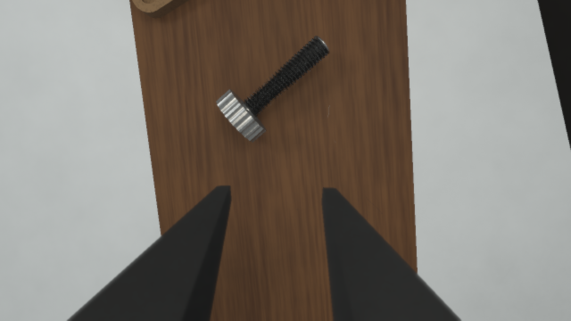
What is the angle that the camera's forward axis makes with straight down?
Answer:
Roughly 7 degrees.
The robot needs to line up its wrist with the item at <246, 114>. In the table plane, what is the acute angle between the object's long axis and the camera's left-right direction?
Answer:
Roughly 41 degrees.
